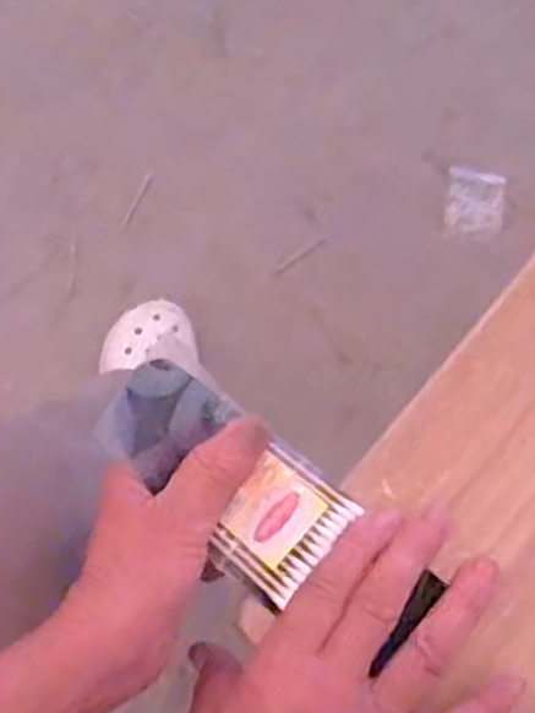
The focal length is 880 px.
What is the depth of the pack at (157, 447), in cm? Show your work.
Edge pixels: (117, 393), (321, 560)
Real size ~ 12.0 cm
Size in the image = sqrt((321 - 117)**2 + (560 - 393)**2) = 264 px
Depth = focal length * real size / size in the image = 880 * 12.0 / 264 = 40.0 cm
